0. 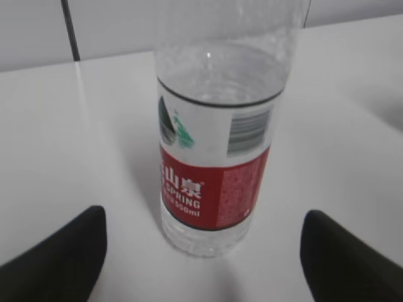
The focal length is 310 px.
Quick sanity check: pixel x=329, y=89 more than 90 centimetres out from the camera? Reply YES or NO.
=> NO.
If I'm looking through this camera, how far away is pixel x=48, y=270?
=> ~7.4 centimetres.
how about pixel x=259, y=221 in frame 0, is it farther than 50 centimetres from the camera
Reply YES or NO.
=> NO.
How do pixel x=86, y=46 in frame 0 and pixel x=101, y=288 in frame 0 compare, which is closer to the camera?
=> Pixel x=101, y=288 in frame 0.
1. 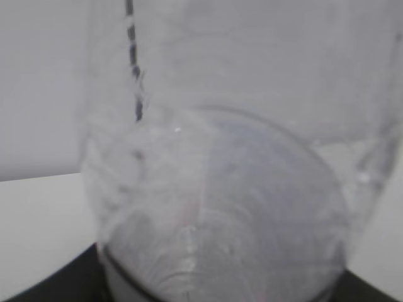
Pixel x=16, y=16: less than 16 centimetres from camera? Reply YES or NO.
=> NO.
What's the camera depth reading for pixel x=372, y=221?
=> ~31.3 centimetres.
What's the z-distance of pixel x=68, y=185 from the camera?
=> ~35.6 centimetres.
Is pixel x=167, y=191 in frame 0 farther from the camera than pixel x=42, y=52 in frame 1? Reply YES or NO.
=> NO.
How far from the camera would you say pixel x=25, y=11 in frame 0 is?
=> ~37.4 centimetres.
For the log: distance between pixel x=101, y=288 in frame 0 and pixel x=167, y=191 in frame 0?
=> ~7.2 centimetres.
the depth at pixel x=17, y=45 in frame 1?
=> ~31.1 centimetres.
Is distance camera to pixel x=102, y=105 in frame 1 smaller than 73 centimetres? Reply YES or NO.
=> YES.
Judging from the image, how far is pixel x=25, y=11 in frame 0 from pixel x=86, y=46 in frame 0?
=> ~7.9 centimetres.
